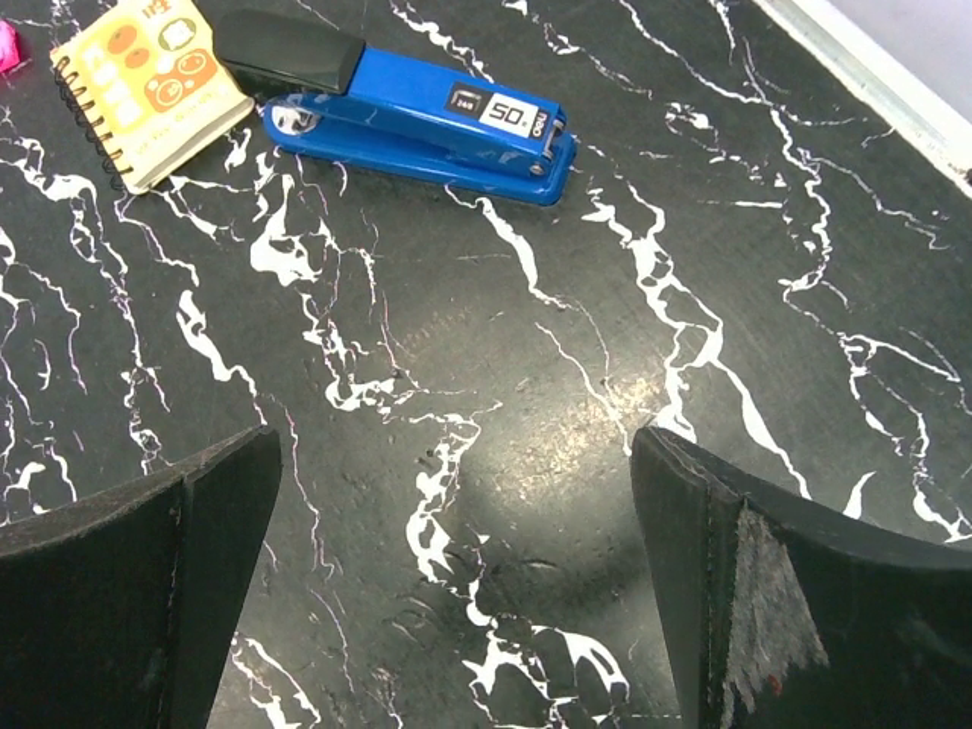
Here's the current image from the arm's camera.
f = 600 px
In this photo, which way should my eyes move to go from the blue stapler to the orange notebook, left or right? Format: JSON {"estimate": "left"}
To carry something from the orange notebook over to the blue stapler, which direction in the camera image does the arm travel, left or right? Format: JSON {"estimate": "right"}
